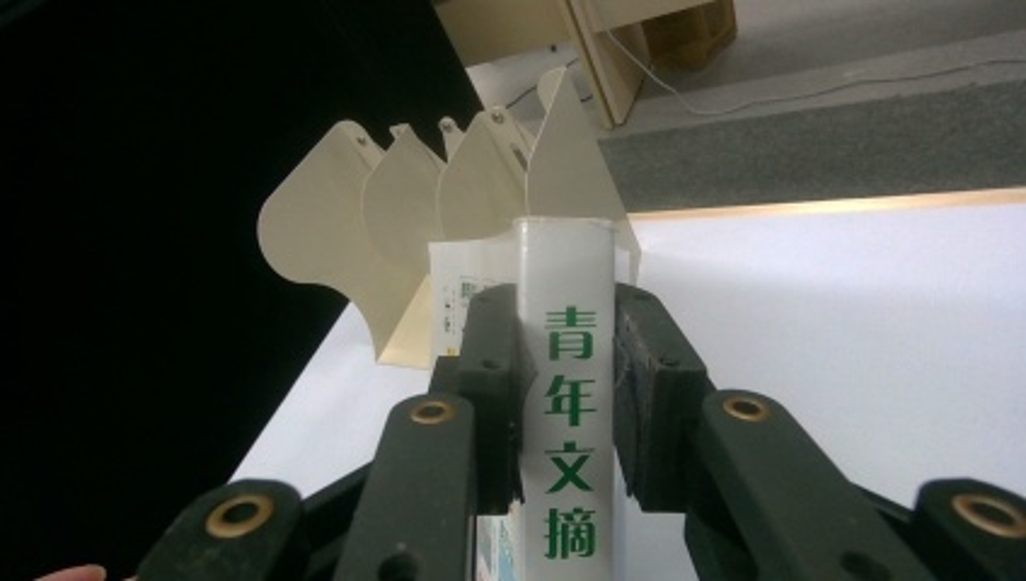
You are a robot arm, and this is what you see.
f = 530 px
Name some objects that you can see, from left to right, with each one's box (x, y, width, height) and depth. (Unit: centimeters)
- beige bookend: [256, 121, 172, 245]; 43.6 cm
- beige bookend: [363, 126, 82, 242]; 41.9 cm
- beige bookend: [438, 107, 97, 133]; 38.4 cm
- beige bookend: [525, 68, 116, 215]; 31.6 cm

